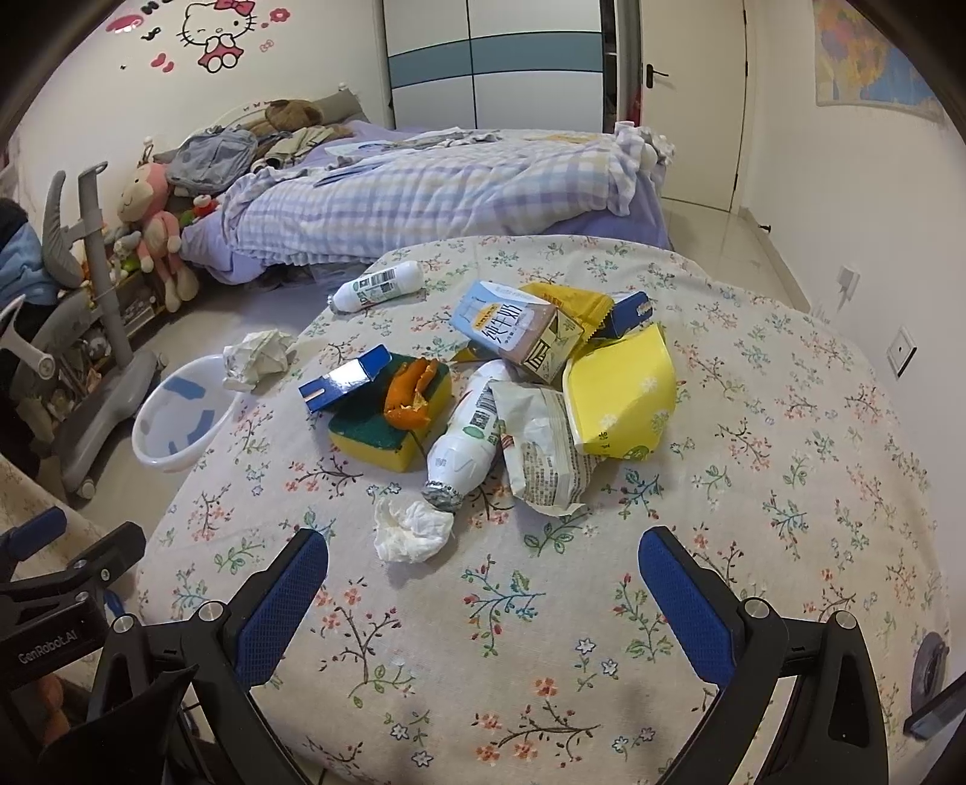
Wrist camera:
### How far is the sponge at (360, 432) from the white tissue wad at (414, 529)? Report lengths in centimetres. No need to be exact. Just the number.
8

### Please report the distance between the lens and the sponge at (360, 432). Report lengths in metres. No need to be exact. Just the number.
0.24

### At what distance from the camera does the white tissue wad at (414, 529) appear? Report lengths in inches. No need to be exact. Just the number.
8

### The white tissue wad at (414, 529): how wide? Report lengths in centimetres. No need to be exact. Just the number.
4

